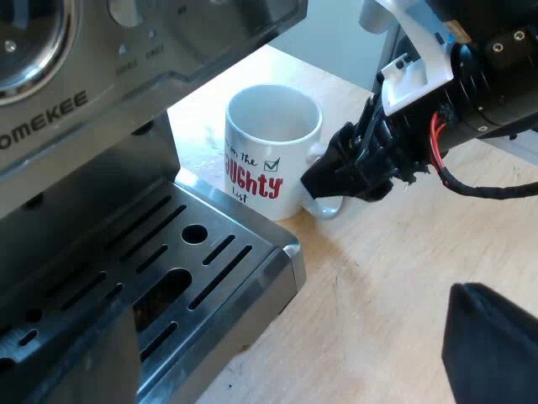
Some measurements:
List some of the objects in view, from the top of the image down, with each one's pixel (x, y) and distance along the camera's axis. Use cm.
1. white mug: [272, 133]; 47.7 cm
2. silver espresso machine: [122, 280]; 33.8 cm

